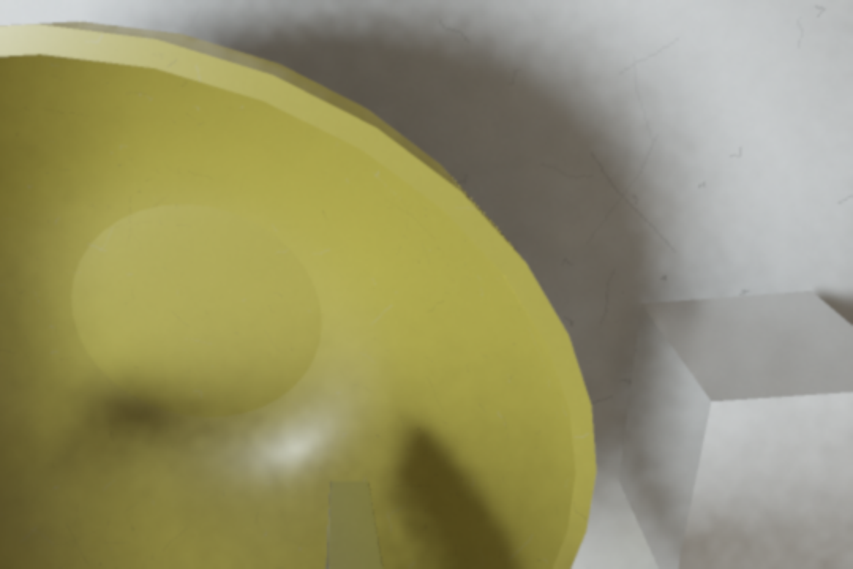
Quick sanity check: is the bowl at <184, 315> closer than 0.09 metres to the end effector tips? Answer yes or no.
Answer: yes
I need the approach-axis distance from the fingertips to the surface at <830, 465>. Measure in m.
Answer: 0.005 metres or so.
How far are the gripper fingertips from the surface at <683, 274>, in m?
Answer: roughly 0.125 metres
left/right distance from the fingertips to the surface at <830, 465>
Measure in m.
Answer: Best guess: 0.133 metres right.
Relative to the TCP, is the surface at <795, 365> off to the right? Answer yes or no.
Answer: yes
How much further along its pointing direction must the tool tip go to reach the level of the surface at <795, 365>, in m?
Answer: The surface at <795, 365>: 0.015 metres.
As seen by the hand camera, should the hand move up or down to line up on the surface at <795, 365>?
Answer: Go up to aim at the surface at <795, 365>.
